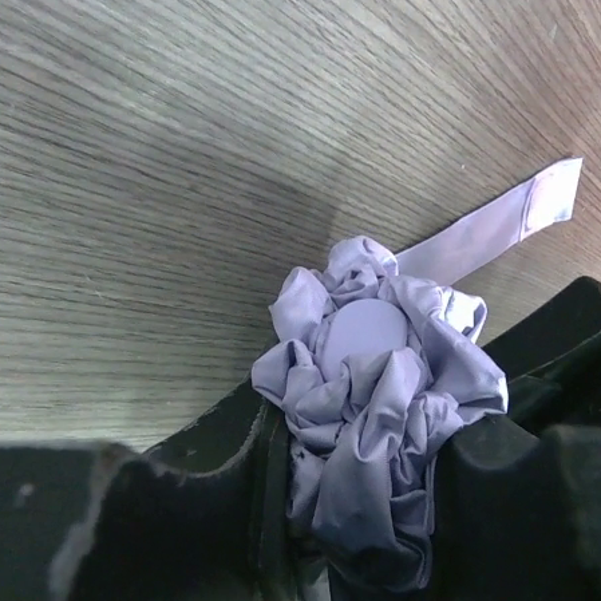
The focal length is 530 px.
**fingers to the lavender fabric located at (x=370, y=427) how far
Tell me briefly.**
Distance from the fingertips to the lavender fabric: 6.2 cm.

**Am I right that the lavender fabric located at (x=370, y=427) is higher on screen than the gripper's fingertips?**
No.

